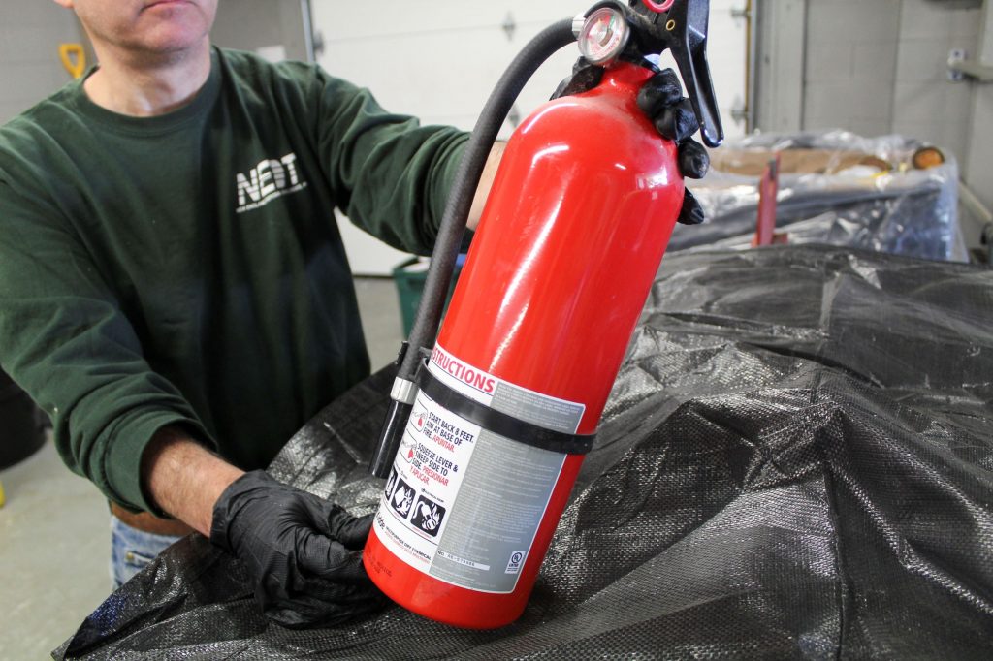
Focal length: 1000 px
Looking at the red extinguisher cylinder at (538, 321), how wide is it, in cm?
11.4 cm
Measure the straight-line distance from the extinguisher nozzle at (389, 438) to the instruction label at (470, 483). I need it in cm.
13.9 cm
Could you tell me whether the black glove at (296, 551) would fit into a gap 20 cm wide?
Yes
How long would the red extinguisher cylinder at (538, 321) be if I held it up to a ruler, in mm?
376 mm
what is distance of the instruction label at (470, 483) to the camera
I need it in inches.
25.2 in
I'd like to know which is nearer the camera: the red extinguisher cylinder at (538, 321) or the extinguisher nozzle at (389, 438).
The red extinguisher cylinder
